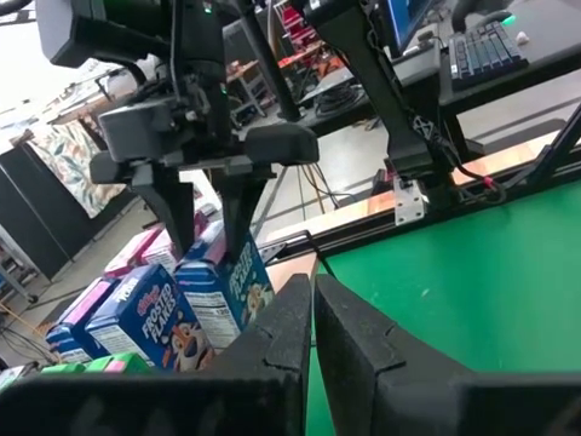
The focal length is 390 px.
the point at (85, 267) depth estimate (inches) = 180.5
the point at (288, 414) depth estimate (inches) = 1.5
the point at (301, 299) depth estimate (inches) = 3.4
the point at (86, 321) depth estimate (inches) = 13.3
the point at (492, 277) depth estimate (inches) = 20.1
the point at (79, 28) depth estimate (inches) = 9.1
